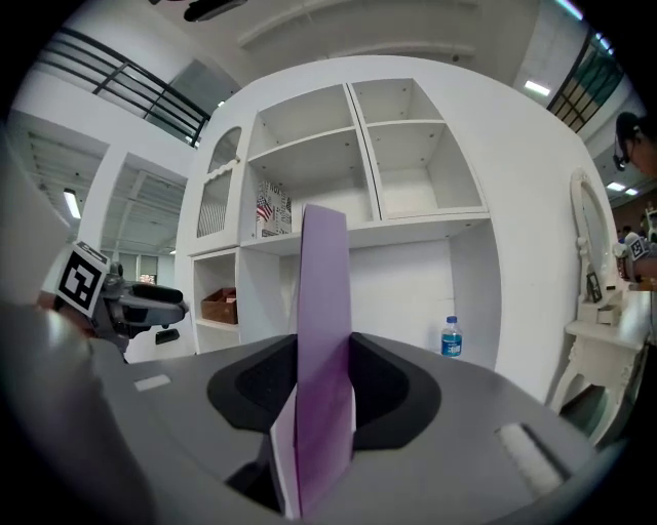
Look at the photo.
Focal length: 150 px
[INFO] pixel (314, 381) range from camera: 9.4 cm
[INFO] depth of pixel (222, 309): 45.7 cm
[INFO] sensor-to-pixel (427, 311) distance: 51.4 cm
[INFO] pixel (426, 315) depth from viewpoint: 51.3 cm
